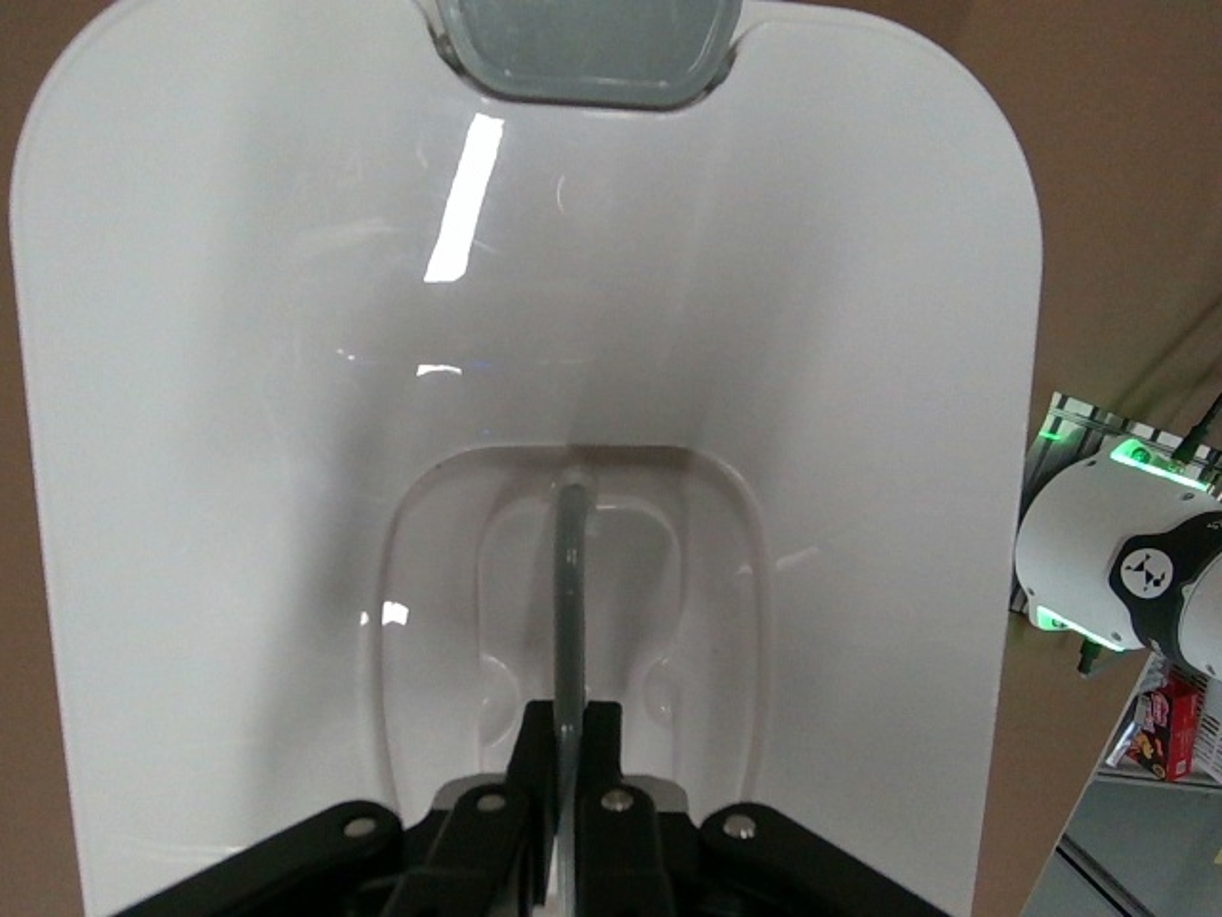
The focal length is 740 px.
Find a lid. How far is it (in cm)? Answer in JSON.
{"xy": [249, 381], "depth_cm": 18.1}
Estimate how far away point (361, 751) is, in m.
0.198
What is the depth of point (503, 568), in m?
0.199
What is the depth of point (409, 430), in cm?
19.5
